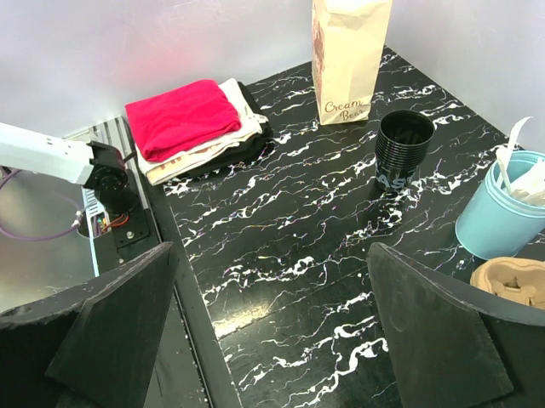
Measured from the lidless black cup at pixel 405,132, is the bag at pixel 349,27 up or down in the camera frame?
up
Is the lidless black cup at pixel 405,132 narrow enough to fit in the gripper, which opens to 2 inches? Answer yes or no.
No.
In which horizontal direction must the lidless black cup at pixel 405,132 be translated to be centred in the frame?
left
